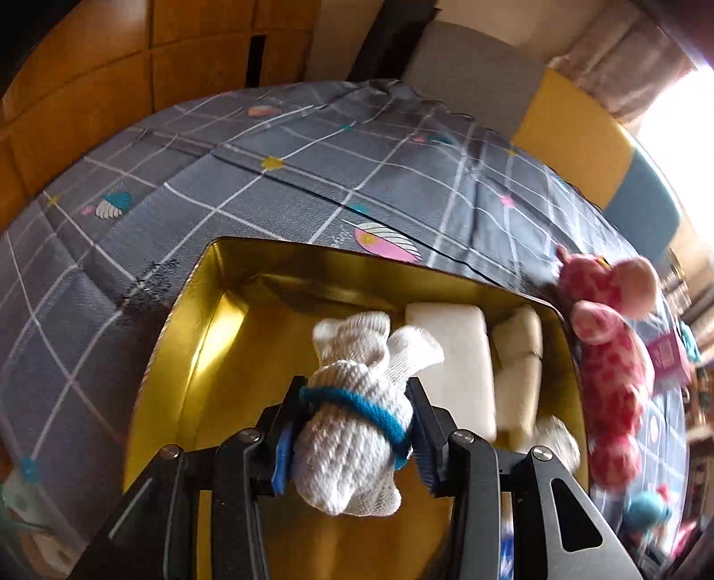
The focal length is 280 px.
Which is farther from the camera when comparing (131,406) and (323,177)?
(323,177)

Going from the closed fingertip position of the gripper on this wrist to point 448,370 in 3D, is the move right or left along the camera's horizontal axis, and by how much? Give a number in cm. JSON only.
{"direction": "right", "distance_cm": 5.9}

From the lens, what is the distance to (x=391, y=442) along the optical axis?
0.087 meters

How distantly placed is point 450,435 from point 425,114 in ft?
2.180

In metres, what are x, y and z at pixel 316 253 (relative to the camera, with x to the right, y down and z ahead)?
(-0.025, -0.037, 0.172)

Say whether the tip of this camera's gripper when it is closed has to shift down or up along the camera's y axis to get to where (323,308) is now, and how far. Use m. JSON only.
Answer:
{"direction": "up", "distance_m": 0.037}

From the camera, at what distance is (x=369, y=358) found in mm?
118

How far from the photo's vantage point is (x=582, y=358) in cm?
20.7

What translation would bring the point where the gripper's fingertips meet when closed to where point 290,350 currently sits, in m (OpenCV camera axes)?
(-0.043, -0.009, 0.049)

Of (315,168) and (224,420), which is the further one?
(315,168)

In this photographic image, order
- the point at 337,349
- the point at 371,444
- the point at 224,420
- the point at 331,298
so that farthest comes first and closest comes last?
the point at 331,298 → the point at 224,420 → the point at 337,349 → the point at 371,444

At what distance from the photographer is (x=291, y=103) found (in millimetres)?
405

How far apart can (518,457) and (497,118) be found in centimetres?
85.8

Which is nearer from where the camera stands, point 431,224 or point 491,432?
point 491,432

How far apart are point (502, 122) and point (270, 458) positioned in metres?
0.891

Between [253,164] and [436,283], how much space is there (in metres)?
0.253

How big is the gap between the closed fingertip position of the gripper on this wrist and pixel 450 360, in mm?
71

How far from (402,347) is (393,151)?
34.2 cm

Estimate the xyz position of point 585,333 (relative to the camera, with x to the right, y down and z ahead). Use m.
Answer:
(0.180, 0.018, 0.157)

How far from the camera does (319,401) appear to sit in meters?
0.093

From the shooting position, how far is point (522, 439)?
13.7 cm

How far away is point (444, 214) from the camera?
0.295 metres

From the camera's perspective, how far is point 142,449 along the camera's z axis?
3.63 inches

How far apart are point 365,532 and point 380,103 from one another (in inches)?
29.13

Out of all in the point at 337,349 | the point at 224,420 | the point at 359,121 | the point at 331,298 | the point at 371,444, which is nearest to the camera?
the point at 371,444

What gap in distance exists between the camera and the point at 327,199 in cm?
26.7

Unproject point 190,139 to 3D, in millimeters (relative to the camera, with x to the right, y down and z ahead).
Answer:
(-246, -258, 295)
